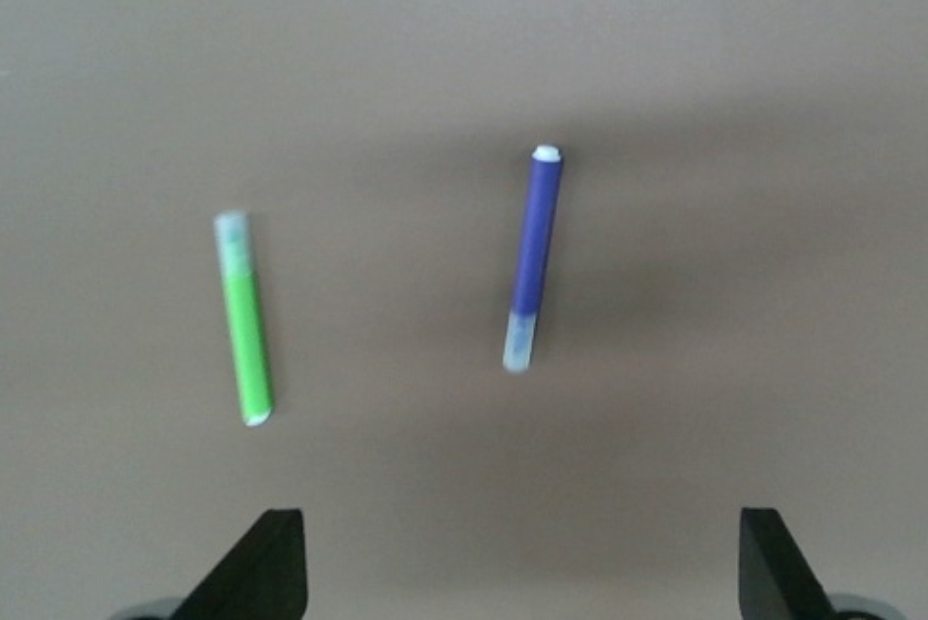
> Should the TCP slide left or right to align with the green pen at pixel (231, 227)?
Left.
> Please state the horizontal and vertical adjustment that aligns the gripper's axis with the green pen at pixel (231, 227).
Left by 183 mm, then up by 50 mm.
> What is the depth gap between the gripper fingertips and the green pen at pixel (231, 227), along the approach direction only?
260 mm.
